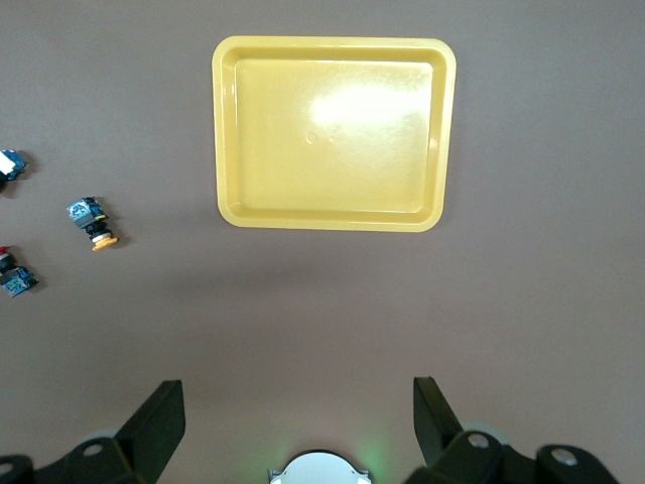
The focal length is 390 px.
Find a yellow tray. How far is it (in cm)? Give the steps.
Position in the image: (333, 125)
Edges: (215, 131), (449, 136)
Apparent size = √((449 − 215)² + (136 − 131)²) = 234 px
Real size ≈ 32.9 cm
Depth = focal length × real size ÷ apparent size = 390 × 32.9 ÷ 234 = 54.8 cm
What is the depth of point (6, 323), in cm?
67.5
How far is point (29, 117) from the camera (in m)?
0.59
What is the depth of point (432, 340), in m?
0.64
